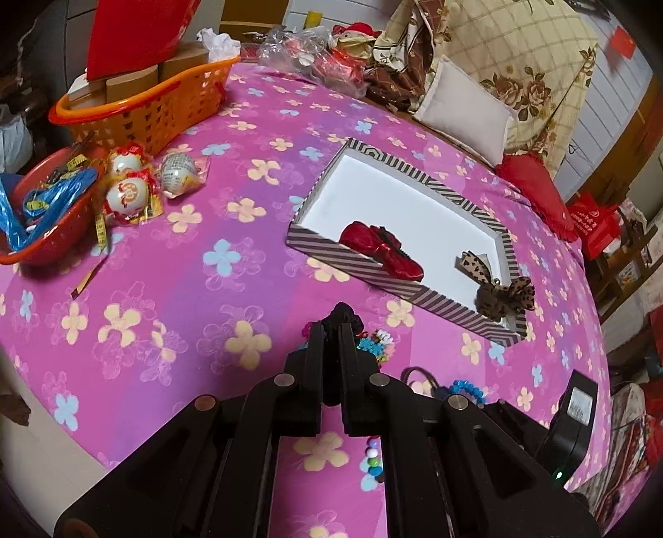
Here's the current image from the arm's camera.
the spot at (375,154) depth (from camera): 14.7 in
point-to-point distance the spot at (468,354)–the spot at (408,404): 9.6 in
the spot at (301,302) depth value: 9.3 in
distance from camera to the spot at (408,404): 2.6 in
